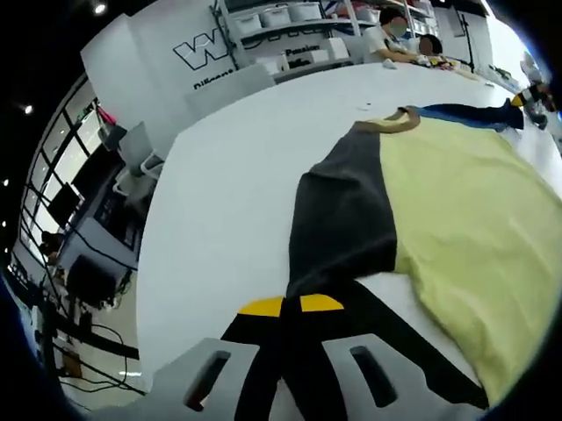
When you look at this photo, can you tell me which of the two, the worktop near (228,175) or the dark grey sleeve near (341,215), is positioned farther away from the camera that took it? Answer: the worktop
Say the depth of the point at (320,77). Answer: 62.0 cm
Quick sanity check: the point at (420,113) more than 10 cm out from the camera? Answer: yep
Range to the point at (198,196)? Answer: 25.8 cm
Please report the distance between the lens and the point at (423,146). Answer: 17.9 cm
